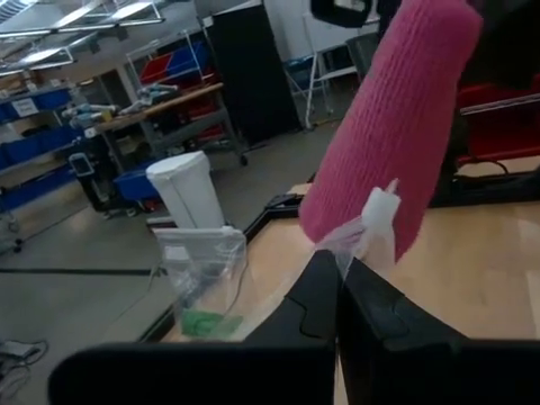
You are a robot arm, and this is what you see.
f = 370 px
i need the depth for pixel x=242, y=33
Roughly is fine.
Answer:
15 ft.
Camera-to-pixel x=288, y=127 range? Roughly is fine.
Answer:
16 ft.
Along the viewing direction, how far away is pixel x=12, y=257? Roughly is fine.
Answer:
13 ft.
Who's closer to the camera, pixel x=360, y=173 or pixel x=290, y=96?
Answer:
Pixel x=360, y=173.
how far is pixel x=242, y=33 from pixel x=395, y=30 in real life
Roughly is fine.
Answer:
16 ft.
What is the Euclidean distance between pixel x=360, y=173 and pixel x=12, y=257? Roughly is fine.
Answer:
15 ft.
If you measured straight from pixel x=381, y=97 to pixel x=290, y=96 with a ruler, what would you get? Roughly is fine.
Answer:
16 ft.
